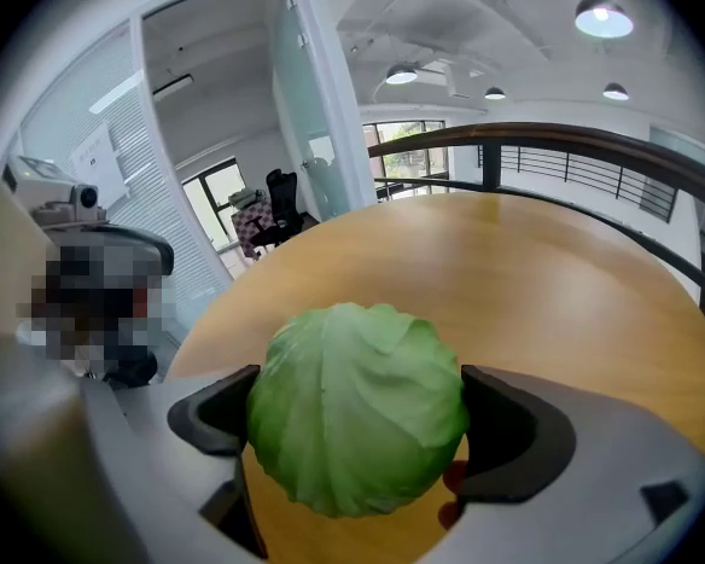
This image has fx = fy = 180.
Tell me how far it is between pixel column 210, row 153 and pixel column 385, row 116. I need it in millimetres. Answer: Roughly 4113 millimetres.
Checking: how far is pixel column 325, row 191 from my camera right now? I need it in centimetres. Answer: Roughly 144.4 centimetres.
